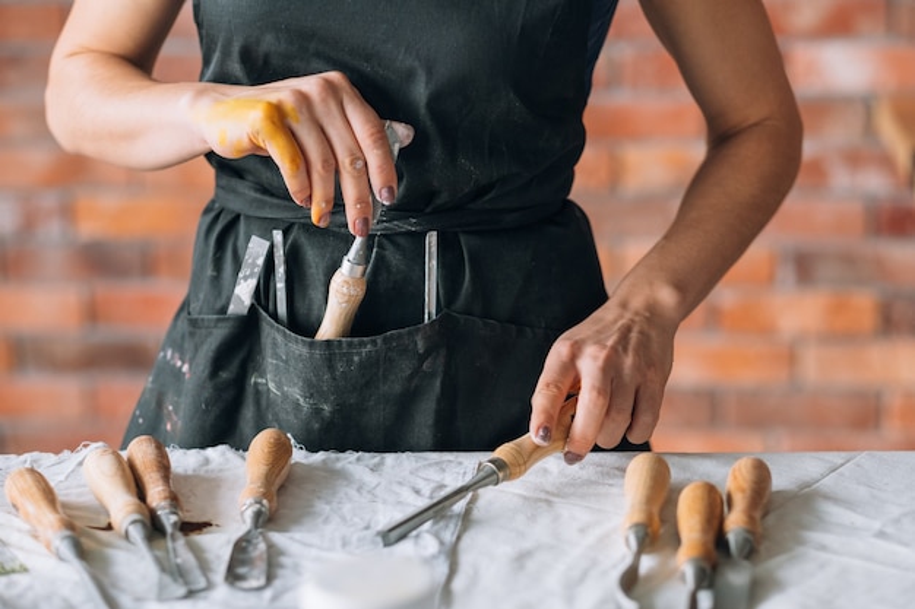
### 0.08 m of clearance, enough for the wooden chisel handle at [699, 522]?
Yes.

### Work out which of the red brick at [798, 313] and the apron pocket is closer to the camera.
The apron pocket.

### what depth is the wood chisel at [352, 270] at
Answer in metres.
1.64 m.

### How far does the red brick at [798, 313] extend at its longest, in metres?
0.24 m.

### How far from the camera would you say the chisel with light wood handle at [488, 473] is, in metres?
1.49 m.

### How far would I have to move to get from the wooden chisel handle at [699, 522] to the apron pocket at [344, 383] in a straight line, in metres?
0.41 m.

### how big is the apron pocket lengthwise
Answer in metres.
0.36 m.

